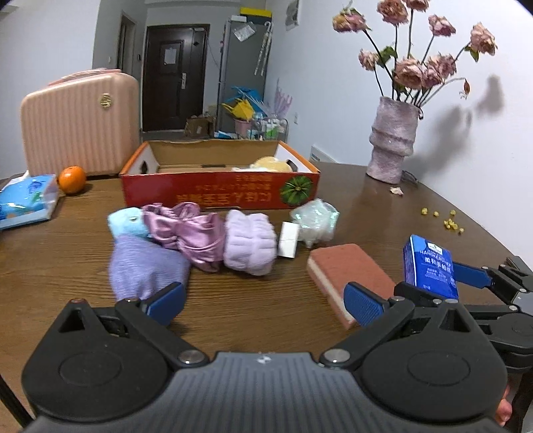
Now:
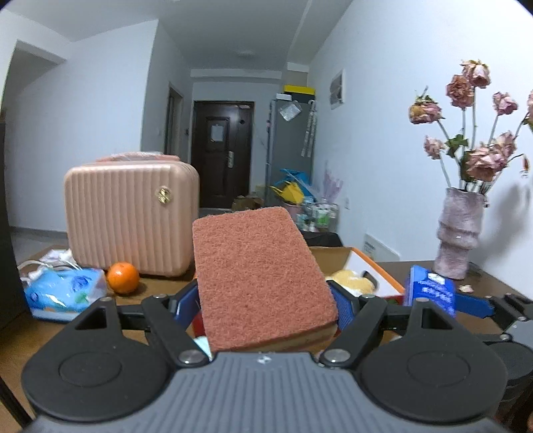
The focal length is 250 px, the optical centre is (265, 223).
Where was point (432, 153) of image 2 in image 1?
[366, 64]
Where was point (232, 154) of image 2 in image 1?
[185, 76]
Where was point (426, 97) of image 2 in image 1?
[352, 9]
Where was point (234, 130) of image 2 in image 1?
[187, 52]
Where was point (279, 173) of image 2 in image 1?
[231, 90]
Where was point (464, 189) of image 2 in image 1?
[396, 99]
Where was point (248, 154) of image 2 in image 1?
[201, 75]
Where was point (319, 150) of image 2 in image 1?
[272, 69]
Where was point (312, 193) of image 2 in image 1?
[262, 108]
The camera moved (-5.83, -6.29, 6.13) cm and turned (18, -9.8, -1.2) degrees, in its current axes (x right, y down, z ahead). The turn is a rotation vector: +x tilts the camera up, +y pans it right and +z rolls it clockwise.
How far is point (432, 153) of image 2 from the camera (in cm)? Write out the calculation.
In image 1: (366, 64)
Lens distortion: too large to triangulate
Depth ≈ 53.2 cm
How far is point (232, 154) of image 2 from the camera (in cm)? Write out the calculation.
In image 1: (185, 76)
Lens distortion: too large to triangulate
Depth ≈ 454.6 cm
